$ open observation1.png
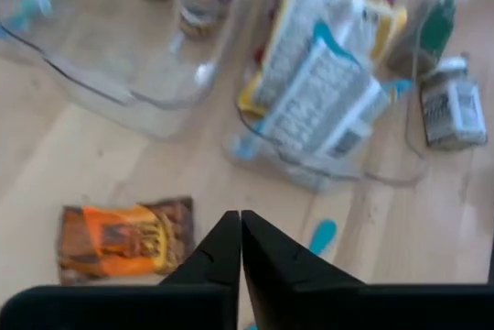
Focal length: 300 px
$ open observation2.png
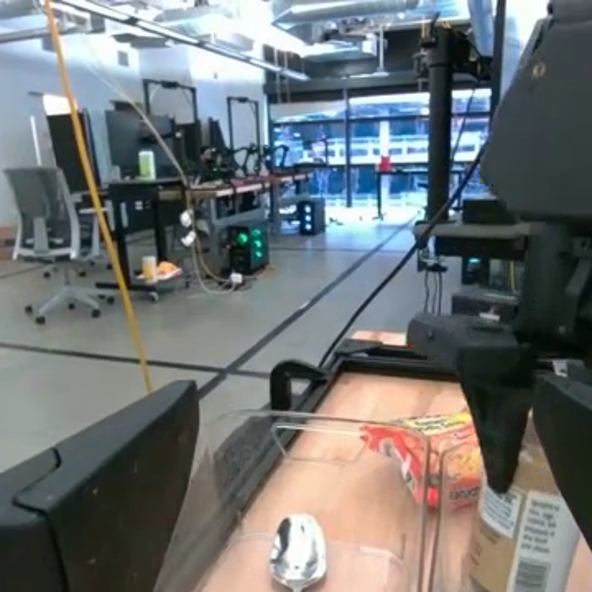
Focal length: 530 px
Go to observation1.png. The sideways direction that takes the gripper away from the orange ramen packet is right.
